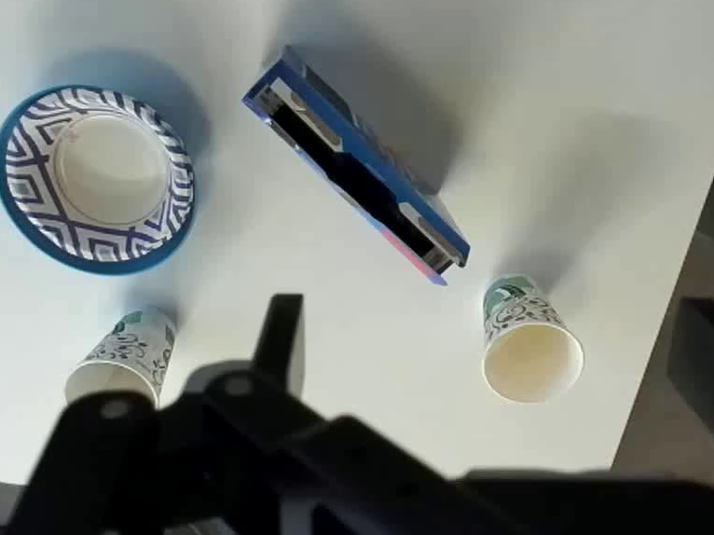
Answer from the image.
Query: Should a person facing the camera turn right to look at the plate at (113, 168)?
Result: yes
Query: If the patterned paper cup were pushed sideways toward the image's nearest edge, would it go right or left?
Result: right
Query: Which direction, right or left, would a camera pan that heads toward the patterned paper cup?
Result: right
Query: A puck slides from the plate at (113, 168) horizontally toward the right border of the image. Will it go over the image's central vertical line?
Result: yes
